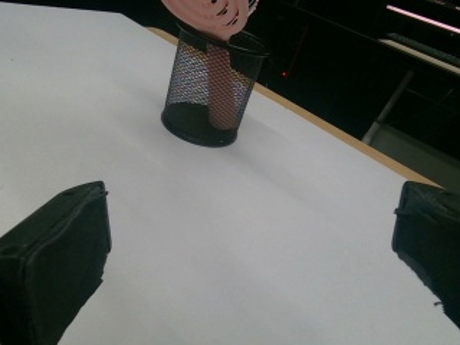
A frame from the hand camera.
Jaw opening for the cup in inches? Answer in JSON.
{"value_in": 3.0}
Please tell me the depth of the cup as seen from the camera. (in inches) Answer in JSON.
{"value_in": 10.4}
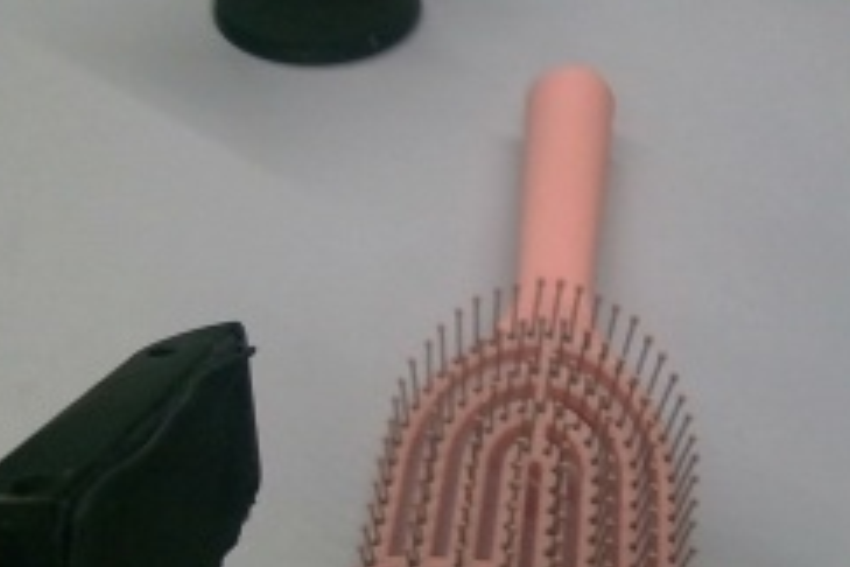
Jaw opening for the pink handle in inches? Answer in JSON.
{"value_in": 0.9}
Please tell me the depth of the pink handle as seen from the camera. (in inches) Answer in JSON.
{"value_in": 9.5}
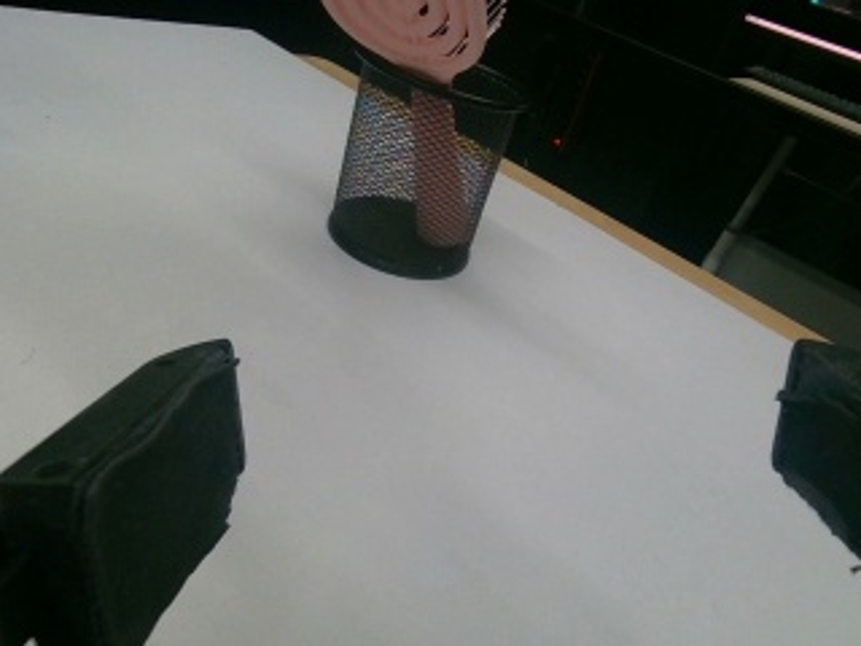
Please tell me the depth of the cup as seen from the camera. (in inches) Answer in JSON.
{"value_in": 10.6}
